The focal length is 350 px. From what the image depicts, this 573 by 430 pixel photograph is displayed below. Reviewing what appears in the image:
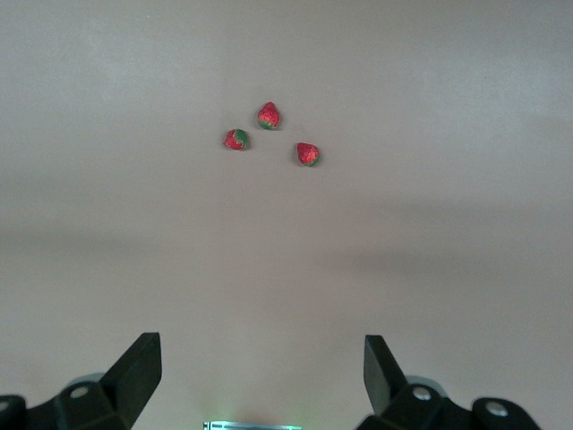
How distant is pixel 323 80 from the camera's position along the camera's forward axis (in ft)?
1.680

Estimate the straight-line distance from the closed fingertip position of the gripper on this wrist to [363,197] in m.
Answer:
0.426

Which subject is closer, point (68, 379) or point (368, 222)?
point (368, 222)

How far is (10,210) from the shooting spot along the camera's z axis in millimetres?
558

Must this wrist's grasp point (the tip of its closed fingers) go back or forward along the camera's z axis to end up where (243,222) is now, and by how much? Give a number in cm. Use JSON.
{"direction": "forward", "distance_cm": 40.5}

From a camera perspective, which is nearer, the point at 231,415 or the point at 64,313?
the point at 64,313

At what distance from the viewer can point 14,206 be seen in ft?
1.826

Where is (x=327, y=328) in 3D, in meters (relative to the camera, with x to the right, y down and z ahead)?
(0.069, 0.201, 0.621)

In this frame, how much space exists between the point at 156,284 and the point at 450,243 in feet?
1.662

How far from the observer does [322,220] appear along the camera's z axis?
569 mm

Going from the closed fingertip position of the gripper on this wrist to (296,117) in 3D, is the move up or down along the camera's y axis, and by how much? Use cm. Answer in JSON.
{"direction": "up", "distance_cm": 21.0}

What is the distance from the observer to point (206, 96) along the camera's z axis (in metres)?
0.517

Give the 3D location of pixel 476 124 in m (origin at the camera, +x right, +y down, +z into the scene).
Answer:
(0.289, -0.142, 0.529)

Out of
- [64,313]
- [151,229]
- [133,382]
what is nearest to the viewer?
[133,382]

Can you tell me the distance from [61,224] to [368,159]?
0.510m

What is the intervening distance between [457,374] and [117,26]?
0.817 metres

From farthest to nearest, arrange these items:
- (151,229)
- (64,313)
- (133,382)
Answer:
1. (64,313)
2. (151,229)
3. (133,382)

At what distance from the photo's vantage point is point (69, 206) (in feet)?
1.830

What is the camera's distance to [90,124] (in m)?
0.524

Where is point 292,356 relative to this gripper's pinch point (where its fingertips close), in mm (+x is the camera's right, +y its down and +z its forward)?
(17, 200, 474)

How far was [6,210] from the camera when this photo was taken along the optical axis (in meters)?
0.558

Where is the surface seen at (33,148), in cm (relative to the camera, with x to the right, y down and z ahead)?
(-39.6, -10.6, 53.2)

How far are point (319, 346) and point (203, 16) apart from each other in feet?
1.863

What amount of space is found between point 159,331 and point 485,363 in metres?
0.607

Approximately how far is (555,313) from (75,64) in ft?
2.940

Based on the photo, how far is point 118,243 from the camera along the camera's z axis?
22.66 inches

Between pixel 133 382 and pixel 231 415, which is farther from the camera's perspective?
pixel 231 415
